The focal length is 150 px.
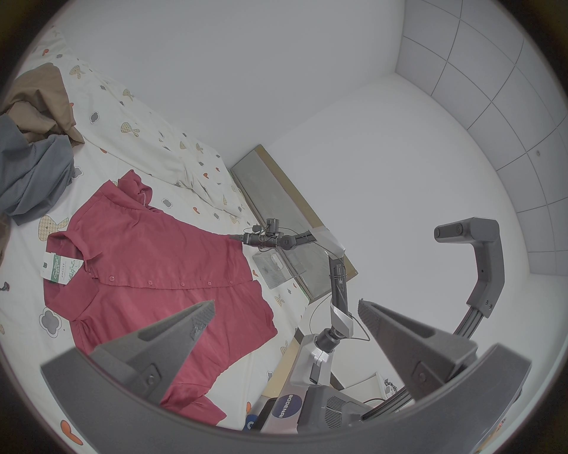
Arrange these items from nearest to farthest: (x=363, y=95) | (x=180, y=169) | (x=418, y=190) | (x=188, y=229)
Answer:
(x=188, y=229) < (x=180, y=169) < (x=418, y=190) < (x=363, y=95)

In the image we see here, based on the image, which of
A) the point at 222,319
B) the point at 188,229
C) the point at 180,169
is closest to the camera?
the point at 222,319

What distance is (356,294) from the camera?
44.72 inches

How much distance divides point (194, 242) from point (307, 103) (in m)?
1.598

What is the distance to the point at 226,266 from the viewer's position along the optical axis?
1.849 ft

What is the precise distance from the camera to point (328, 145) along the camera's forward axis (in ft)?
4.466

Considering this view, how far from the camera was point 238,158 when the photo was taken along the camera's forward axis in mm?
1459

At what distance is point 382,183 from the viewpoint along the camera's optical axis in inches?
46.11

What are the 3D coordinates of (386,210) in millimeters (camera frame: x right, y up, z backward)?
(864, 142, -1140)

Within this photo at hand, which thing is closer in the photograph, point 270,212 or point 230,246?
point 230,246

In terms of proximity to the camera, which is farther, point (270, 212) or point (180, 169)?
point (270, 212)

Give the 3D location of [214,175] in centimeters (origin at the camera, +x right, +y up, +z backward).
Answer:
(-45.2, 34.1, -92.4)

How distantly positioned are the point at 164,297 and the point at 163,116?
1039 millimetres

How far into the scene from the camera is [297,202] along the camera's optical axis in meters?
1.281

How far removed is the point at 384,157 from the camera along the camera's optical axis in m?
1.185

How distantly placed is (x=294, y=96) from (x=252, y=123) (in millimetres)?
460

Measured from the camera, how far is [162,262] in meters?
0.338

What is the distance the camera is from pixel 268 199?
133.3cm

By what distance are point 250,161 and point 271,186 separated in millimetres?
390

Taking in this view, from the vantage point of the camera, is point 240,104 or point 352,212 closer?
point 240,104

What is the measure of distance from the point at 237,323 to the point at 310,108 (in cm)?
183.9

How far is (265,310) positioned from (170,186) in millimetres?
652

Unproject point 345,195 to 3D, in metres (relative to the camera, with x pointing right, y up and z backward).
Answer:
(0.530, 0.278, -1.265)
